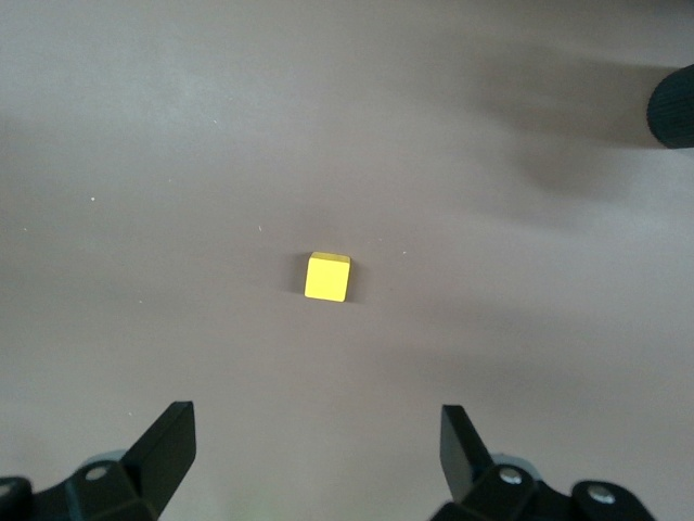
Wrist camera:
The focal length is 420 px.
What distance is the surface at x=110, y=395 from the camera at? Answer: 59.6 cm
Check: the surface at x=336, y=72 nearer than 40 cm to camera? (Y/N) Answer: N
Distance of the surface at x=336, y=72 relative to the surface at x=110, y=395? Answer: 54.2 cm
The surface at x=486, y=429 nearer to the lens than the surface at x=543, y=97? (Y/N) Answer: N
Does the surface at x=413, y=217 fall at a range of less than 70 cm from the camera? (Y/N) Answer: Y
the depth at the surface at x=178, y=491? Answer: 62.5 cm
